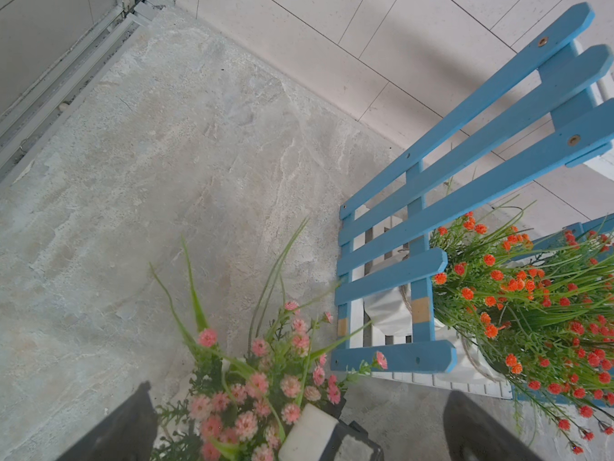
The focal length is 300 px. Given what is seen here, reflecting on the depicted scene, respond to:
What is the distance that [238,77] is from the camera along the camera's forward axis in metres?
0.434

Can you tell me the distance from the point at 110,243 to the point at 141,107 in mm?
161

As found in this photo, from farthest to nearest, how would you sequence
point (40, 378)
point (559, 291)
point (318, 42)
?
point (318, 42), point (559, 291), point (40, 378)

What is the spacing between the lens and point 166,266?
1.022ft

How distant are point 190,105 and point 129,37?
116mm

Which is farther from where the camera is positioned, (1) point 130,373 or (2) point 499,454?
(1) point 130,373

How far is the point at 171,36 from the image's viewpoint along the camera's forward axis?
0.412 meters

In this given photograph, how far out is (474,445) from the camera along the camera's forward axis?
82 millimetres

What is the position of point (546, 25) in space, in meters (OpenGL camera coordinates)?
(0.296, 0.238, -0.373)

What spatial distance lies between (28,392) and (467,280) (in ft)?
1.213

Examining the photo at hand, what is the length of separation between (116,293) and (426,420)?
0.373 m

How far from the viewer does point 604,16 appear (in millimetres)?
358

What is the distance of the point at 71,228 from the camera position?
0.288m

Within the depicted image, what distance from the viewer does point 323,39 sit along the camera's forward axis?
0.447 m

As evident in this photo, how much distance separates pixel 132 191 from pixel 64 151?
0.247ft

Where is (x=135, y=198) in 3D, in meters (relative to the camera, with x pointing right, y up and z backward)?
(-0.182, 0.032, -0.320)

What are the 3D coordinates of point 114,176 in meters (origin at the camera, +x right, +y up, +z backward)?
(-0.204, 0.053, -0.319)

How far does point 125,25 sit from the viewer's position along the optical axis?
40.7 centimetres

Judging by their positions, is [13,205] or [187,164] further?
[187,164]

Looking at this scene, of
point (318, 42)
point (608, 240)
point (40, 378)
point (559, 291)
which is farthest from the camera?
point (318, 42)

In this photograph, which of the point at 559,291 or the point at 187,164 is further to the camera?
the point at 187,164

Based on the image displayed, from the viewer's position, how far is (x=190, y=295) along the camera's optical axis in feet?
1.023

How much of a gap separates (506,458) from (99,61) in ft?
1.657
